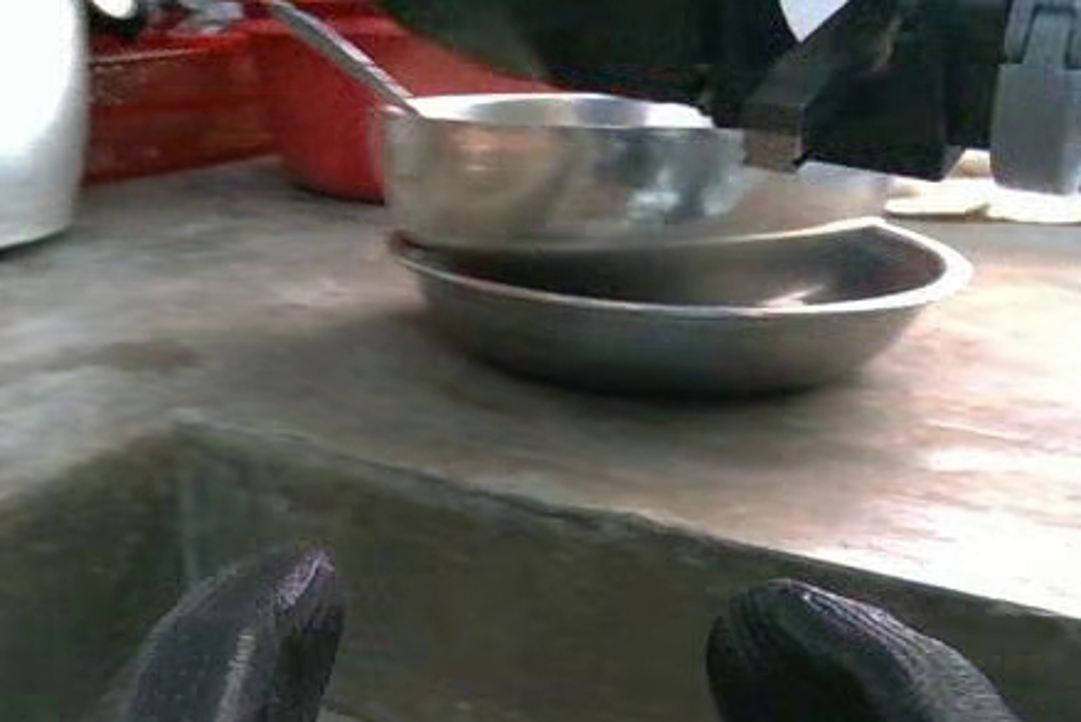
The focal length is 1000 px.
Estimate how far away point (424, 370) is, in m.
0.28
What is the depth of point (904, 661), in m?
0.08
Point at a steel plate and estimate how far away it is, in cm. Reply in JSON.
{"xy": [698, 314], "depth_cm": 23.6}
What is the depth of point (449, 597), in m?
0.23
